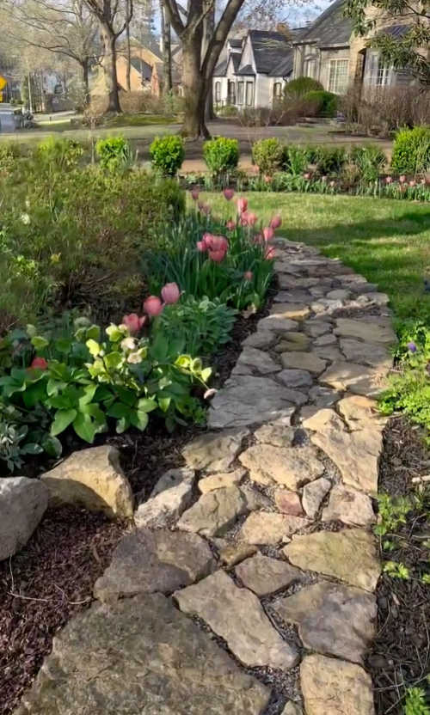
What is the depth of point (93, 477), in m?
2.229
